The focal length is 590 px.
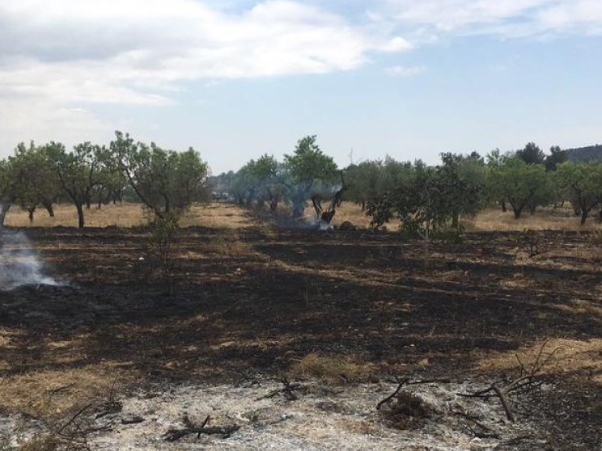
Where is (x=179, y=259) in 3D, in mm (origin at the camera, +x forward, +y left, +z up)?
(25779, 5309, -1478)

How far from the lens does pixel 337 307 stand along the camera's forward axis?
16705 mm

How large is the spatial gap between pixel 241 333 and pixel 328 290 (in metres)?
5.58

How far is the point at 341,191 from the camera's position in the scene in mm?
47693

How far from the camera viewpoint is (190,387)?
10471 millimetres

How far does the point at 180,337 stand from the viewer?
13935 mm

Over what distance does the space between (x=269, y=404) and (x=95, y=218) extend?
42.3 m

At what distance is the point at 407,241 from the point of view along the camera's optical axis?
109 ft

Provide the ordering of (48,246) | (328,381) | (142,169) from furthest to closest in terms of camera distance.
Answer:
(142,169) → (48,246) → (328,381)

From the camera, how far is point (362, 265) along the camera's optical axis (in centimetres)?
2468

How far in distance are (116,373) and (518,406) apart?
287 inches

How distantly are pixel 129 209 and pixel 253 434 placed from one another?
55.7m

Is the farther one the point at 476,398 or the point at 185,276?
the point at 185,276

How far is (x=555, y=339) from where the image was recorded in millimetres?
13289

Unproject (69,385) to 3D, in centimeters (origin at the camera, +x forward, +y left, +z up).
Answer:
(1043, 409, -284)

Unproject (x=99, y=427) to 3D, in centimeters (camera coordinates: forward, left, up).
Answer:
(870, 297, -299)

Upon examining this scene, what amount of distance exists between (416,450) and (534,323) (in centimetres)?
807

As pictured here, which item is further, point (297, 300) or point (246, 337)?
point (297, 300)

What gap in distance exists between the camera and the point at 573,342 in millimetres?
13030

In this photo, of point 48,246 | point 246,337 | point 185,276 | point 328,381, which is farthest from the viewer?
point 48,246

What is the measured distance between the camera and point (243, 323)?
49.4ft

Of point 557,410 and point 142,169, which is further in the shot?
point 142,169

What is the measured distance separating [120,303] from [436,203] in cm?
1199
